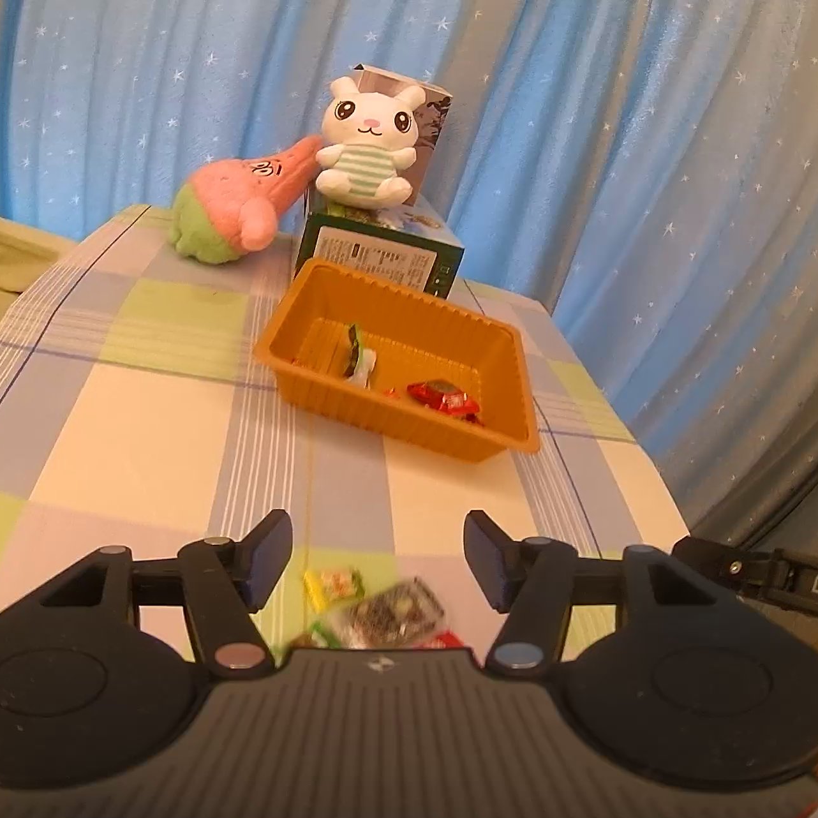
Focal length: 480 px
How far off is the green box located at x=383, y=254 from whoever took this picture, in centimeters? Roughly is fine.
about 58 centimeters
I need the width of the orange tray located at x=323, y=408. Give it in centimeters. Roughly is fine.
about 27 centimeters
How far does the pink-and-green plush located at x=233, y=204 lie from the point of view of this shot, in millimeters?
about 563 millimeters
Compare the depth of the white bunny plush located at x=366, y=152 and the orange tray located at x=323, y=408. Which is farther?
the white bunny plush
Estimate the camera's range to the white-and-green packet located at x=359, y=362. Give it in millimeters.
about 491 millimeters
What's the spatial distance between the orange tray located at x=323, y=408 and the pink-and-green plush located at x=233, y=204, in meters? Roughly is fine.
about 0.32 meters
